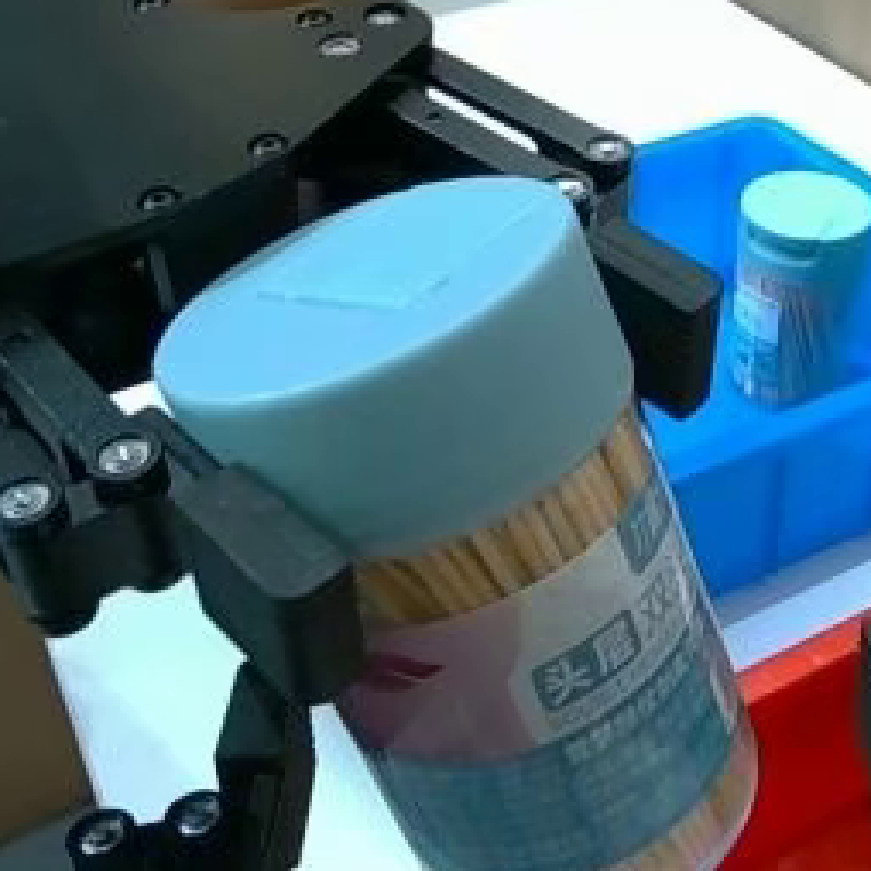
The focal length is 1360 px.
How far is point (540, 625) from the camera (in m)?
0.14
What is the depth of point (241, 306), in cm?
14.8
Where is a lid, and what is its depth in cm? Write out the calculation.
Pixel: (409, 365)
Endpoints: (224, 461), (598, 274)
Size in pixels = √((598 − 224)² + (461 − 274)²) = 418 px
True size ≈ 4.3 cm
Depth = focal length × true size / size in pixels = 1360 × 4.3 / 418 = 14.0 cm
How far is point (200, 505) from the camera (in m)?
0.13
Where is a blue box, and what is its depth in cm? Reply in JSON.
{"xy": [776, 485], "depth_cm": 42.3}
